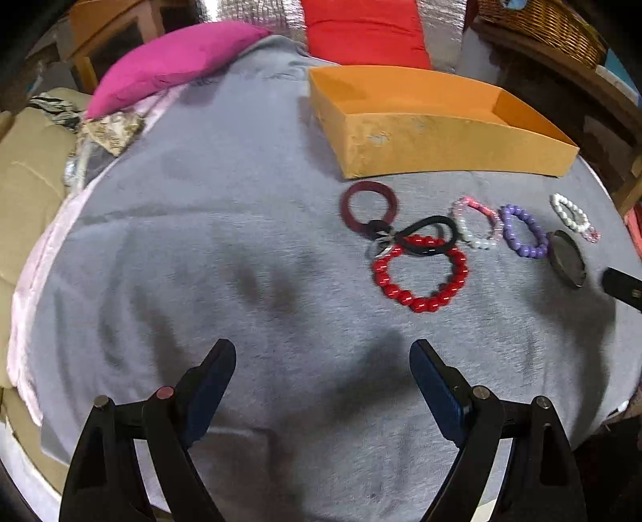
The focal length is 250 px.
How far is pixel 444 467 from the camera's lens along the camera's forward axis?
9.7 centimetres

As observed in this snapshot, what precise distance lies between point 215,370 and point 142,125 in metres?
0.617

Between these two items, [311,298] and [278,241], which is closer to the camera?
[311,298]

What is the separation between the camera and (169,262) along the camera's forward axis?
17.5 cm

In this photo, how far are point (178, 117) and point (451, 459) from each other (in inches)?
23.59

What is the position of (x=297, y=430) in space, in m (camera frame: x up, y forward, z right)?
(-0.086, 0.117, -0.013)

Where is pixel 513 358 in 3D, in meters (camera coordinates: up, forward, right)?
(-0.055, 0.120, 0.128)

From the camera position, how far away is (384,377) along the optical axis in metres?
0.128

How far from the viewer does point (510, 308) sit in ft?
0.449

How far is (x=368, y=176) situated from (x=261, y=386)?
189 mm

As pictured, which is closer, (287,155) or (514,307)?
(514,307)

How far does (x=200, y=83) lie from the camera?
364 millimetres

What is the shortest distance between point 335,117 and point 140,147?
0.369 meters

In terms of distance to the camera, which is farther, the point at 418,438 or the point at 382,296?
the point at 382,296

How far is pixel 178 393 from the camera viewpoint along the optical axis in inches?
2.65

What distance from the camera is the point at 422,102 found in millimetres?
288

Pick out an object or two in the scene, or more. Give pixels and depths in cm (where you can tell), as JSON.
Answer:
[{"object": "beige sofa", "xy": [28, 180]}, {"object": "white bead bracelet", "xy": [569, 212]}, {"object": "wicker basket", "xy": [550, 28]}, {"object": "metal bangle", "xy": [567, 261]}, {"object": "red bead bracelet", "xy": [421, 301]}, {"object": "open orange box", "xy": [433, 145], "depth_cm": 17.2}]

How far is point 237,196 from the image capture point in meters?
0.207
